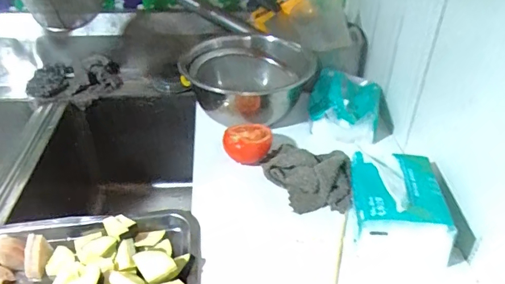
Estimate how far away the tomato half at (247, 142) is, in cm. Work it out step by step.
Opposite edges: (222, 141), (272, 141)
Actual size: about 7.0 cm
Apparent size = 272 - 222 = 50 px
Focal length: about 440 px
Depth = focal length * actual size / apparent size = 440 * 7.0 / 50 = 61.6 cm
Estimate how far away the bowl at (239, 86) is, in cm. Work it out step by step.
Opposite edges: (178, 69), (319, 66)
Actual size: about 23.0 cm
Apparent size = sqrt((319 - 178)^2 + (69 - 66)^2) = 141 px
Depth = focal length * actual size / apparent size = 440 * 23.0 / 141 = 71.8 cm
